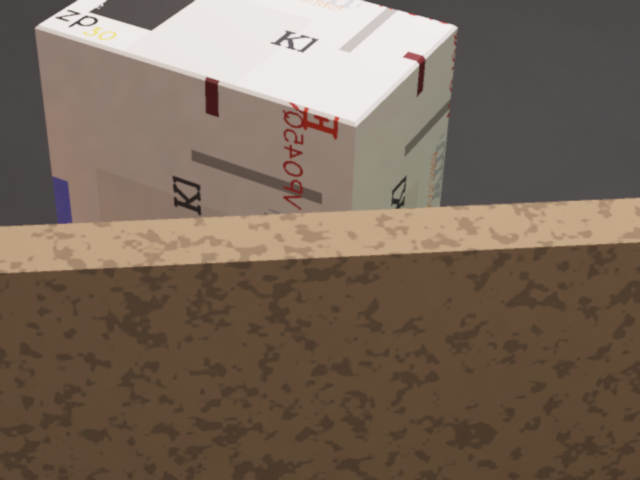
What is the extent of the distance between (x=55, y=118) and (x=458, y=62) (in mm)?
376

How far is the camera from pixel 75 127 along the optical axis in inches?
13.70

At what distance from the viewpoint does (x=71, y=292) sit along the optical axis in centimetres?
18.5

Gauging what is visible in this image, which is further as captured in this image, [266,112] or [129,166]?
[129,166]

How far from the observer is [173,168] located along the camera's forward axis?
33.8 centimetres

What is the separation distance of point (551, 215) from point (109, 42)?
0.545 ft

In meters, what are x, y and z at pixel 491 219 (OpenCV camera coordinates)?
(0.026, -0.003, 0.195)

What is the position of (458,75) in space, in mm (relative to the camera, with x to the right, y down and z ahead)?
(73, -87, 679)

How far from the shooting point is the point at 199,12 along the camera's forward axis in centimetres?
34.3

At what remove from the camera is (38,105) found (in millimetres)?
643

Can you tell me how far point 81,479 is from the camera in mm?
208

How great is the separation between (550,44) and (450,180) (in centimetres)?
15.2

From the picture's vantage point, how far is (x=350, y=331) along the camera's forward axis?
19.6 centimetres

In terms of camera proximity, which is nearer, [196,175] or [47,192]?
[196,175]

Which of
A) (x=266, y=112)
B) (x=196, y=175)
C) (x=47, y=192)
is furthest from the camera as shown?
(x=47, y=192)

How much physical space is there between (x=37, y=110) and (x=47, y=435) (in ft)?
1.506

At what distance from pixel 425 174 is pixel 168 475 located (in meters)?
0.166

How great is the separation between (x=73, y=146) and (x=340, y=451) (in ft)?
0.555

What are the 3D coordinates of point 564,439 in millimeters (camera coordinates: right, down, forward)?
(41, 33, 215)

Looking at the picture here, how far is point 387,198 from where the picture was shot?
0.335m

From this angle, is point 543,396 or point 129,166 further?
point 129,166

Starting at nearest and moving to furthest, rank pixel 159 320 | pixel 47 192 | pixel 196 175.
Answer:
pixel 159 320
pixel 196 175
pixel 47 192

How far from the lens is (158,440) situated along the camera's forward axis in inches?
8.06
